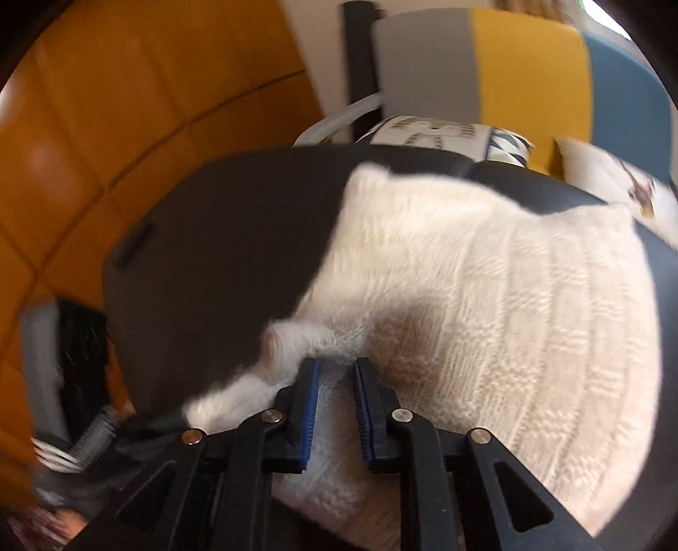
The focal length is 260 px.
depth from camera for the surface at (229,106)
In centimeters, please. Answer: 86.4 centimeters
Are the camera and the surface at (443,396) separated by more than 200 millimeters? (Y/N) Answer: N
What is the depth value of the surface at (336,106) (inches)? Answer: 48.5 inches
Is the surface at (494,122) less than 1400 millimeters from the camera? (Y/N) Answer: Y
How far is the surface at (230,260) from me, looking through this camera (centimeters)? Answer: 33.0 centimeters
